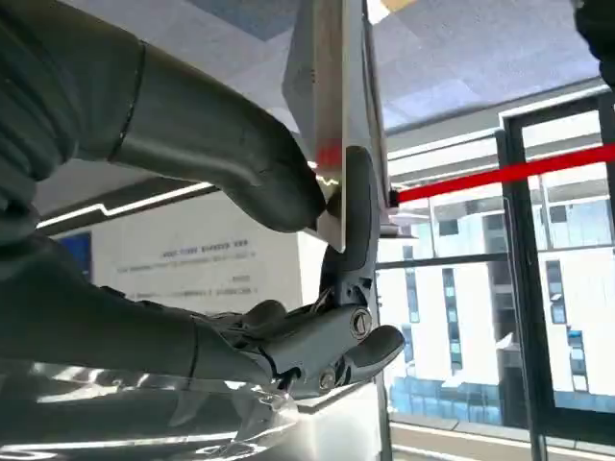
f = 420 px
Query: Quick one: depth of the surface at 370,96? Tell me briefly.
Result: Estimated at 1.67 metres.
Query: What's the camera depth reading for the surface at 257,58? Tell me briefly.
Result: Around 2.27 metres.
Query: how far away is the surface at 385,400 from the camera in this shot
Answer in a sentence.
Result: It's 4.23 metres away.
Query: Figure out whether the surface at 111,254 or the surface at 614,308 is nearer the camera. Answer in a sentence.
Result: It's the surface at 614,308.
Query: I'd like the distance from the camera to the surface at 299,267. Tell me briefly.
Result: About 3.50 metres.
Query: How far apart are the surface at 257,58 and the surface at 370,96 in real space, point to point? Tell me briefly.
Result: Straight line: 0.89 metres.
